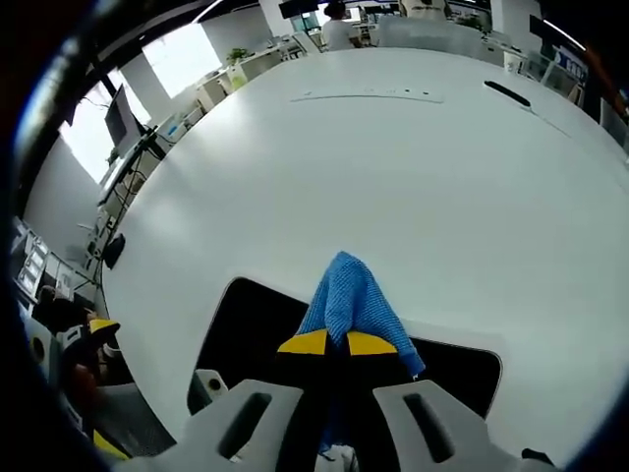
Q: Can you tell how far the white tabletop at column 393, row 177 is from the camera, in millimetres?
A: 188 millimeters
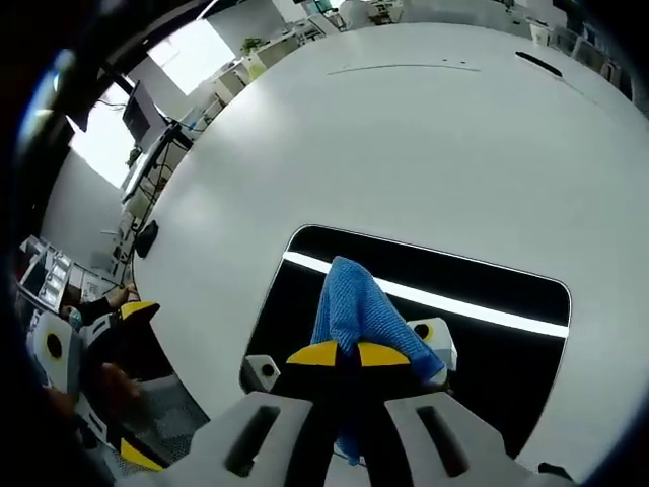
Q: Can you tell how far the cloth at column 350, row 304 is from the camera, in millimetres?
A: 107 millimeters
